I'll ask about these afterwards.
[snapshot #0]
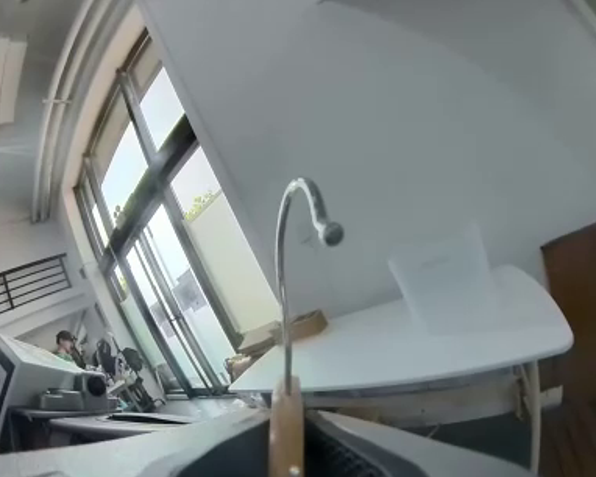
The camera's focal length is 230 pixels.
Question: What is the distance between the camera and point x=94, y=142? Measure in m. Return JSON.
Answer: {"estimate_m": 3.43}

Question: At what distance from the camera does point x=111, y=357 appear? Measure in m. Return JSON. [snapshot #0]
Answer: {"estimate_m": 2.96}

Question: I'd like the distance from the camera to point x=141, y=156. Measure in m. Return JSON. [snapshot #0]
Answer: {"estimate_m": 2.70}

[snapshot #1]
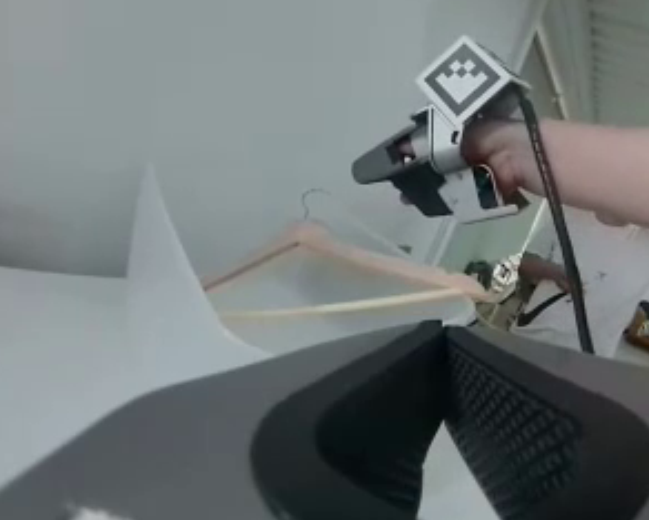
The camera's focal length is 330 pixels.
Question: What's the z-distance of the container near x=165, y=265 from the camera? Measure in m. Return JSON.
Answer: {"estimate_m": 0.28}

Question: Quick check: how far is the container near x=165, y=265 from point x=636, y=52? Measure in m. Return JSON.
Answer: {"estimate_m": 3.41}

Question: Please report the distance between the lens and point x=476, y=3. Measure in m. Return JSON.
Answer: {"estimate_m": 0.99}

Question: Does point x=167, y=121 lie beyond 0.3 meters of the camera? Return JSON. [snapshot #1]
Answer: {"estimate": true}

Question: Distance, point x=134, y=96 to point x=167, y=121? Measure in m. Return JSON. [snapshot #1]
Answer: {"estimate_m": 0.08}

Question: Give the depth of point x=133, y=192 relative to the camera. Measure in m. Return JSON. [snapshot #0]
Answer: {"estimate_m": 2.66}

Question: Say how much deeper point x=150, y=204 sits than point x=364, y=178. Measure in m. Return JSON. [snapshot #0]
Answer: {"estimate_m": 1.34}

